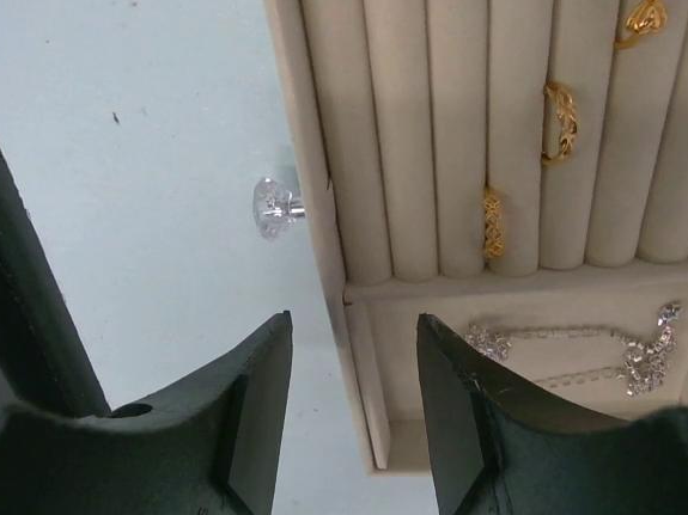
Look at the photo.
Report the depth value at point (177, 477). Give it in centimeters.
approx. 5.6cm

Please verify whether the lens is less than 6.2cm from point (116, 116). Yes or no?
no

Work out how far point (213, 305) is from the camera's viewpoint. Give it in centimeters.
approx. 18.3cm

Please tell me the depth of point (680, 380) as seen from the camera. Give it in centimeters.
approx. 17.2cm

